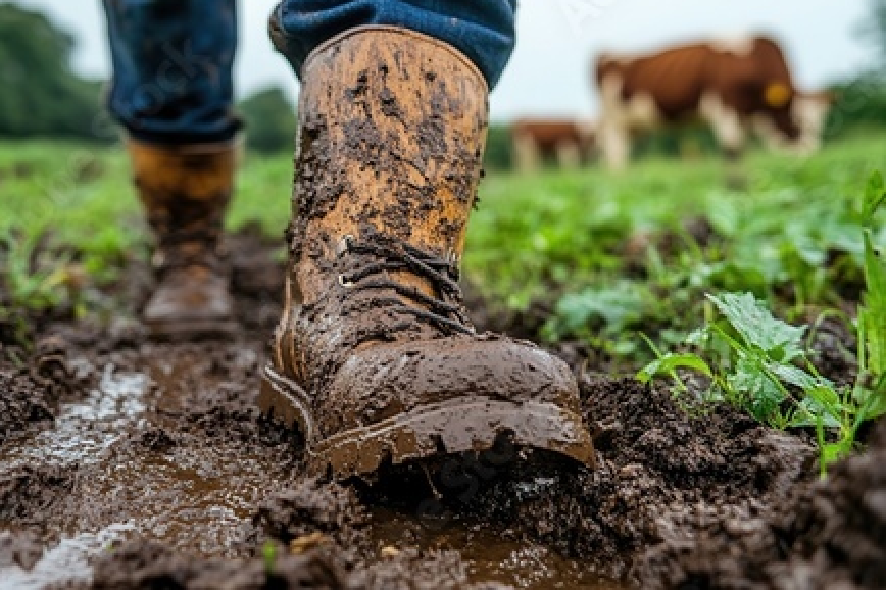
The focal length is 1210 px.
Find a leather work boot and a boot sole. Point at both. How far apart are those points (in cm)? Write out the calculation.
Leather work boot: at (399, 272), depth ~ 76.4 cm
Boot sole: at (423, 431), depth ~ 65.4 cm
Difference in the image plane ~ 8.4 cm
Depth difference = 76.4 - 65.4 = 11.0 cm
Straight-line distance = sqrt(difference in the image plane**2 + depth difference**2) = sqrt(8.4**2 + 11.0**2) = 13.8 cm
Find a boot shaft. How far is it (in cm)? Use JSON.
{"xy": [384, 148], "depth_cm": 78.2}
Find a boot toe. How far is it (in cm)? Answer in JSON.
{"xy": [448, 403], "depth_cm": 66.1}
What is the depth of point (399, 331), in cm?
73.1
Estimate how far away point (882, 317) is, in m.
0.662
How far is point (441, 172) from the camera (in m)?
0.791
